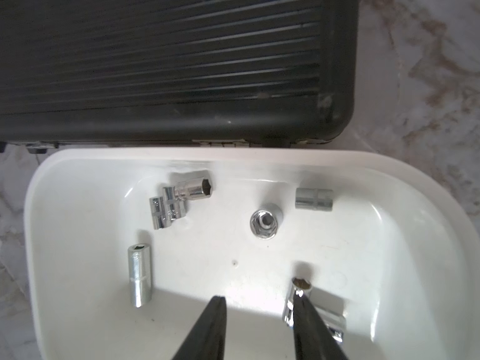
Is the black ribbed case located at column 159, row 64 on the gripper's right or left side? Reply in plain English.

It's left for the black ribbed case located at column 159, row 64.

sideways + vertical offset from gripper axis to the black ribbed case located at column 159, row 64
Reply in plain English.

In the tool frame, pointing the fingers straight at the black ribbed case located at column 159, row 64 calls for a shift of 5.2cm left and 9.2cm up.

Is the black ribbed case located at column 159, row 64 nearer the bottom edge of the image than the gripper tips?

No.

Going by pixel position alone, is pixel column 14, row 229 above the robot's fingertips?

Yes.

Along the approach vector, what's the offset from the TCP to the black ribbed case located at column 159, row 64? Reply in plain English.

Looks like 5.8cm.

